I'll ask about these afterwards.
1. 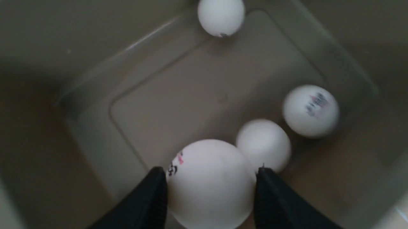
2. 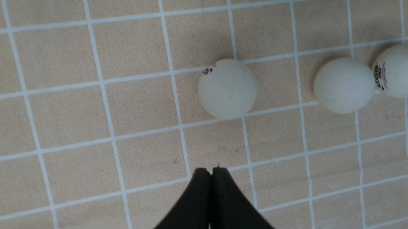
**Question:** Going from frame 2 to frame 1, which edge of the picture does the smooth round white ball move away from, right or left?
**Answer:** left

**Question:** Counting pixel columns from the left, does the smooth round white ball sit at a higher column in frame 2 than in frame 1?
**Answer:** no

